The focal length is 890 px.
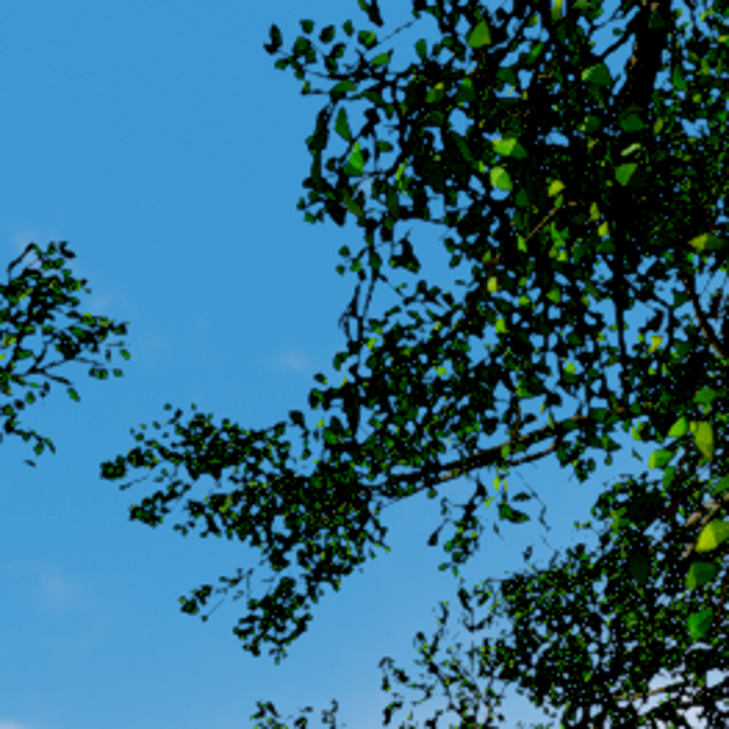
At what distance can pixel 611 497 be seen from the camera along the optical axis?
10793 millimetres

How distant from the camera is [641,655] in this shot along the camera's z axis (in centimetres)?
1015

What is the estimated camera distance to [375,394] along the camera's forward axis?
21.9ft

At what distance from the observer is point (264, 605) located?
519 inches

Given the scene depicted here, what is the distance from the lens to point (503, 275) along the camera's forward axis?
191 inches

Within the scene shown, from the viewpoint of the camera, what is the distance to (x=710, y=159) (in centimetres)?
1116

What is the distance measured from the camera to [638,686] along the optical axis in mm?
10212

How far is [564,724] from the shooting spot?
1029cm

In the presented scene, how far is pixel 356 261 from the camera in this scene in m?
6.70
